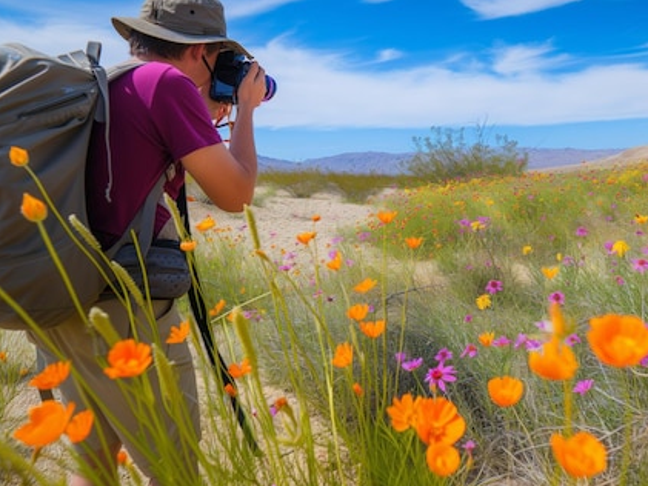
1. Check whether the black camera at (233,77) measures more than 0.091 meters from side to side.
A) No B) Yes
B) Yes
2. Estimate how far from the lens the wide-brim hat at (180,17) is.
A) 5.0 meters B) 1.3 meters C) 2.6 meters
B) 1.3 meters
